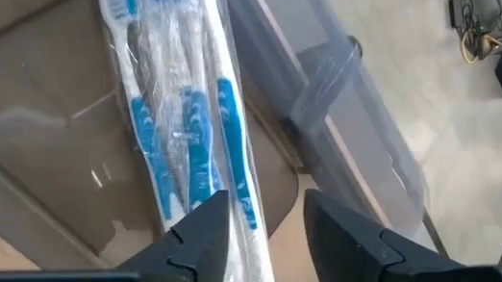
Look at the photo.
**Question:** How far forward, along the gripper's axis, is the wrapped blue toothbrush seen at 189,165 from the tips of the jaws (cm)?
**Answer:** 2.6 centimeters

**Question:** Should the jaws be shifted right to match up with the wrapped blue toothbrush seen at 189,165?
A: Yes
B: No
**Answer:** B: No

